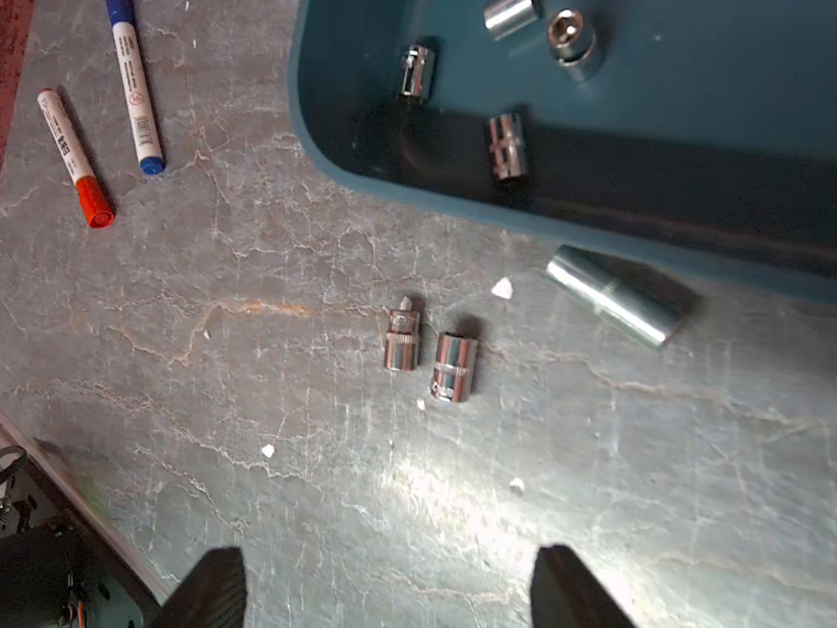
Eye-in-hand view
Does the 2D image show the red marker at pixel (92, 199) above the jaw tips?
yes
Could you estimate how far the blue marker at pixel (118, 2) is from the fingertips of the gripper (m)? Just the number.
0.425
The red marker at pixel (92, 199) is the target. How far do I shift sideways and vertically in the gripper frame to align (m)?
0.213 left; 0.038 down
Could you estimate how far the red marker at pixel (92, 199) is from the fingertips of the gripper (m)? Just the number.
0.378
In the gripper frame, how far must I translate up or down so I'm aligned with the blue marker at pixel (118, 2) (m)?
0.083 up
